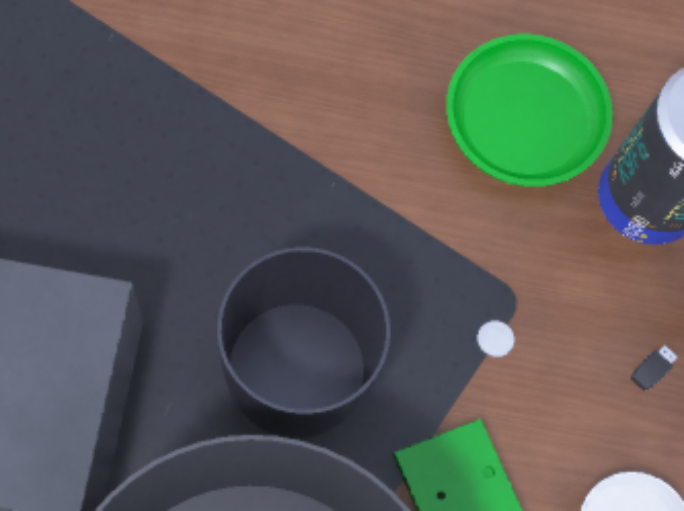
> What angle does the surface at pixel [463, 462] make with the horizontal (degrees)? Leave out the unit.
0
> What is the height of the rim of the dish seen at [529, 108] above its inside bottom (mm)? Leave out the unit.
12
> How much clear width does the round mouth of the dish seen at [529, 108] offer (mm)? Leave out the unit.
97
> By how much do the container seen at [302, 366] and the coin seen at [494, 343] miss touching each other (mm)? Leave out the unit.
69
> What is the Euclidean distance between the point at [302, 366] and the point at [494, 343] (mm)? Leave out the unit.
117
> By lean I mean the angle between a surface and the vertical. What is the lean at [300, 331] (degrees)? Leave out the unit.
90
